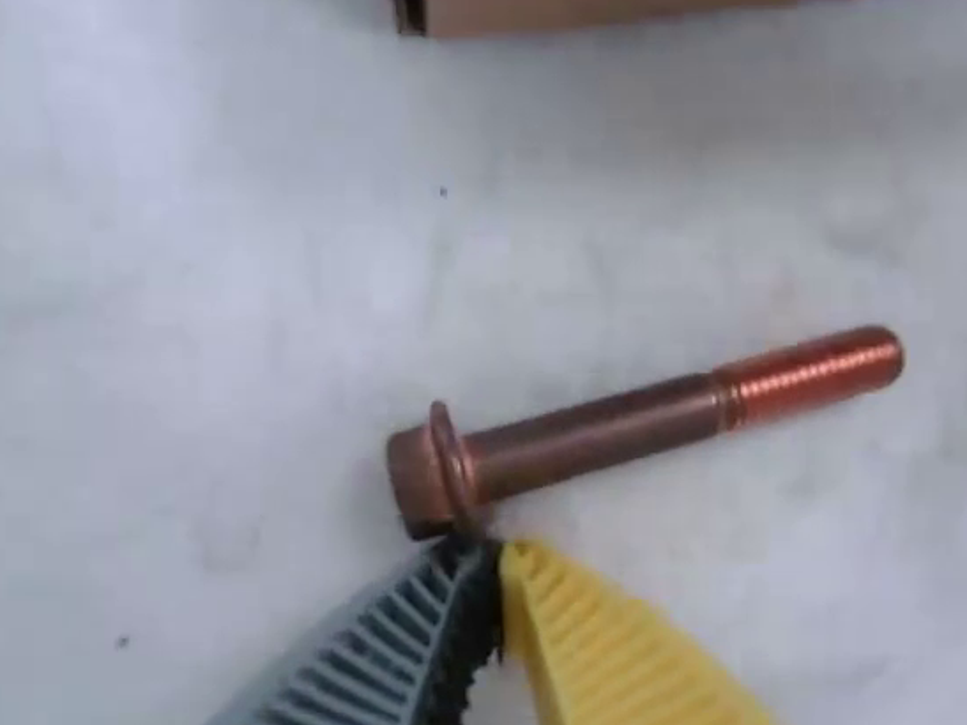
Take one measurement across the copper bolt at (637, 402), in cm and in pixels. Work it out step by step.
Actual size ≈ 8.3 cm
Opposite edges: (392, 485), (868, 325)
Size in pixels = sqrt((868 - 392)^2 + (485 - 325)^2) = 502 px
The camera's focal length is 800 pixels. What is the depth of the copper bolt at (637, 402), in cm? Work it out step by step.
Distance from the camera = focal length * actual size / size in pixels = 800 * 8.3 / 502 = 13.2 cm
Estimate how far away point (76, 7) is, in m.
0.116
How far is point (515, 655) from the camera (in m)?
0.127
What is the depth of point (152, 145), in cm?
11.9
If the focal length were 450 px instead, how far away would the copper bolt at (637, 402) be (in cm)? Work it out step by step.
Distance from the camera = focal length * actual size / size in pixels = 450 * 8.3 / 502 = 7.4 cm
